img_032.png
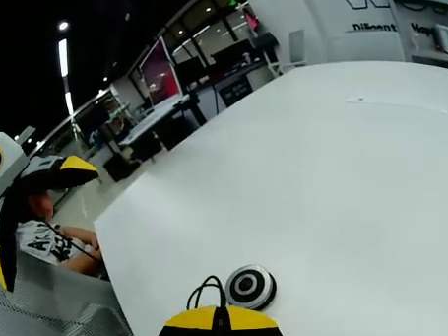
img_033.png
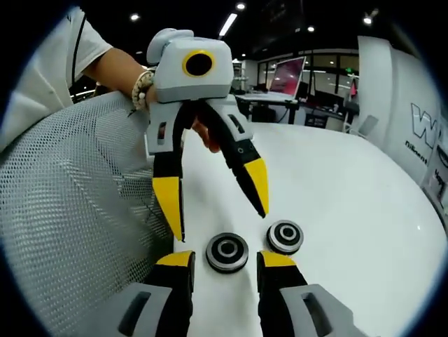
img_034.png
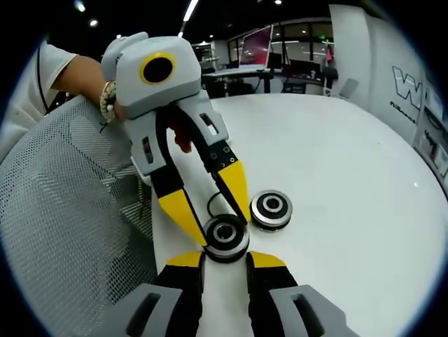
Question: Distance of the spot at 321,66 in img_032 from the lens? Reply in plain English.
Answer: Maybe 88.1 cm.

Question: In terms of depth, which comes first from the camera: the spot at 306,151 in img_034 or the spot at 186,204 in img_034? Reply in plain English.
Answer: I'd say the spot at 186,204 in img_034.

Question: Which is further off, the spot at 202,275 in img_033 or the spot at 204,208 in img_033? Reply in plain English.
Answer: It would be the spot at 204,208 in img_033.

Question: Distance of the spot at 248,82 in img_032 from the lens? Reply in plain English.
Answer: 222.6 cm or so.

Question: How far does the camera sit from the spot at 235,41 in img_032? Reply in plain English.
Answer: Roughly 314.9 cm from the viewpoint.

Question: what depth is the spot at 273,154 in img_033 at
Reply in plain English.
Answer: 35.1 cm.

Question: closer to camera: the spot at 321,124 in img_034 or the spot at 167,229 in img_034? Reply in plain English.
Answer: The spot at 167,229 in img_034.

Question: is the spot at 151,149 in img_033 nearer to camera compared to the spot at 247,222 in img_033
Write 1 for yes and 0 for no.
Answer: 1

